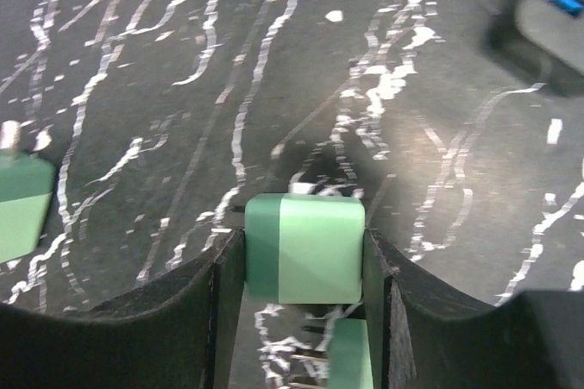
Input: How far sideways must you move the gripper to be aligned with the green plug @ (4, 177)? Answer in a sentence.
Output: The arm's lateral step to align the jaws with the green plug @ (4, 177) is 12 centimetres to the left.
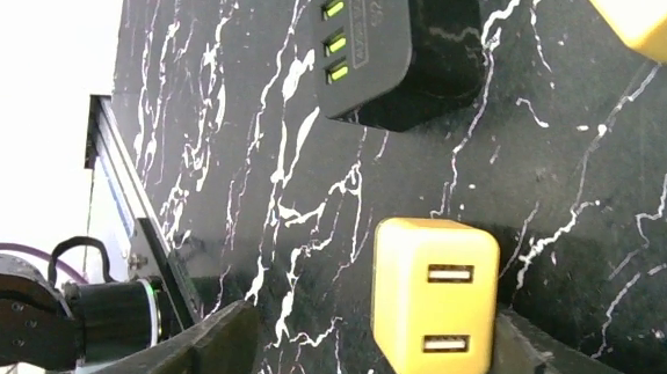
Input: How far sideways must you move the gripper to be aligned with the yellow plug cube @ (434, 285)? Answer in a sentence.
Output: The arm's lateral step to align the jaws with the yellow plug cube @ (434, 285) is 2 centimetres to the right.
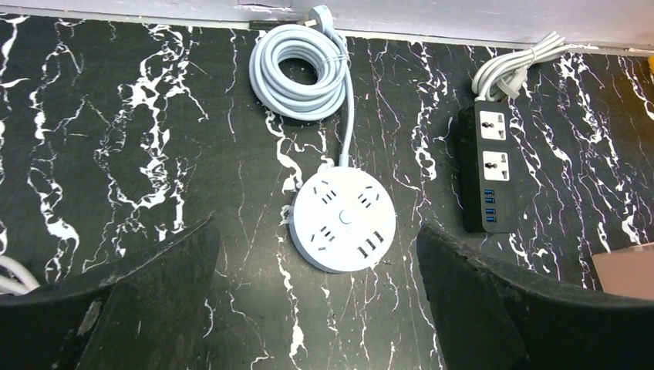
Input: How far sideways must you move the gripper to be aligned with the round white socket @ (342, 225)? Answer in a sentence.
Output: The arm's lateral step to align the jaws with the round white socket @ (342, 225) is 2 centimetres to the right.
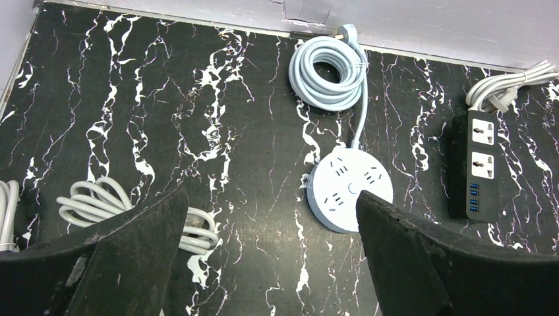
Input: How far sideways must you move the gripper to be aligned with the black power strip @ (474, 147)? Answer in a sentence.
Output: The arm's lateral step to align the jaws with the black power strip @ (474, 147) is 28 centimetres to the right.
